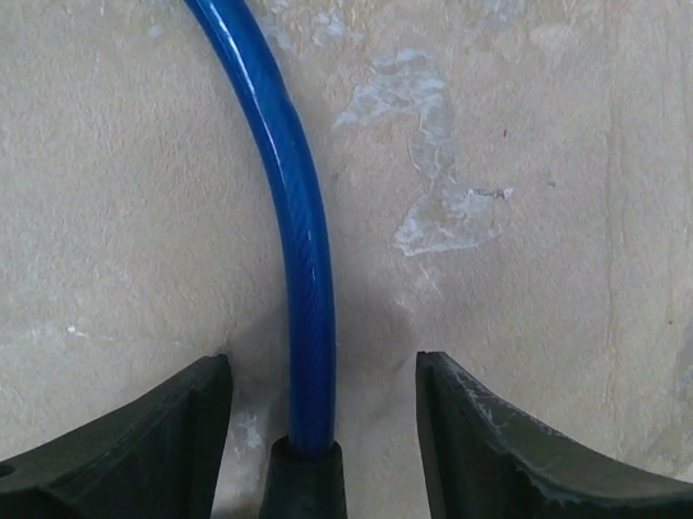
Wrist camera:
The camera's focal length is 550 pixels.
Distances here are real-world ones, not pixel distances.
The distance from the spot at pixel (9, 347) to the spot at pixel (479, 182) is 13.2 cm.
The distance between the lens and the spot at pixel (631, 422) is 18.3 cm.
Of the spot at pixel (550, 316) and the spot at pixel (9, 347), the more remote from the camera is the spot at pixel (550, 316).
